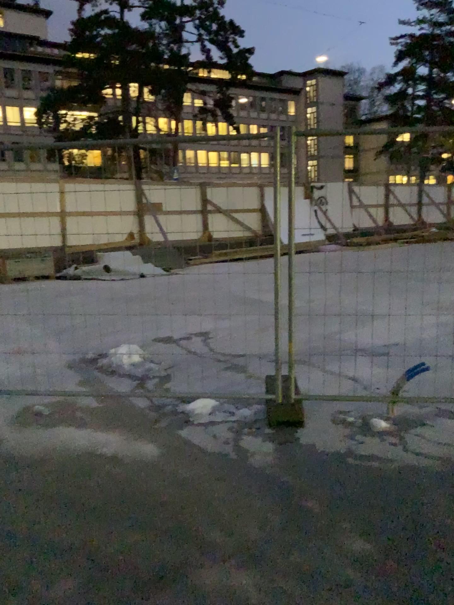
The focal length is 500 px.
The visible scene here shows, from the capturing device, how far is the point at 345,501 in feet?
8.34

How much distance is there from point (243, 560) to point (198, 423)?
4.53 feet

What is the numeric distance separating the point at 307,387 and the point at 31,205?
8.37ft

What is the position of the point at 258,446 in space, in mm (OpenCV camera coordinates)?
(199, 944, 3133)

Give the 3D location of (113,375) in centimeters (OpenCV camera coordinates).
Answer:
(-99, 70, 439)

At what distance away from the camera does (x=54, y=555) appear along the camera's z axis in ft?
7.26

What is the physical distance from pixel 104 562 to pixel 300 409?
70.9 inches

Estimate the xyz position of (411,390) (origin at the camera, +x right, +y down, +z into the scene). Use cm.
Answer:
(143, 72, 385)

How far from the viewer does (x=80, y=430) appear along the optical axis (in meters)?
3.40

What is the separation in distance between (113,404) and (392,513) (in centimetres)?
219

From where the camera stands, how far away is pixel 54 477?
2828 millimetres

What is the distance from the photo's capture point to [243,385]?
4.10m

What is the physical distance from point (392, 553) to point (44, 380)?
3061 millimetres

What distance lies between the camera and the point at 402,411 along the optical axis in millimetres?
3539

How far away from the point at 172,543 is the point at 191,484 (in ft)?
1.59

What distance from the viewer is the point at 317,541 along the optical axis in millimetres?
2252

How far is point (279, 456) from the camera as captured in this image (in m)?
3.01

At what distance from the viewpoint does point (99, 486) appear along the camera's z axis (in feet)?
8.93

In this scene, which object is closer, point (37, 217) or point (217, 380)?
point (37, 217)
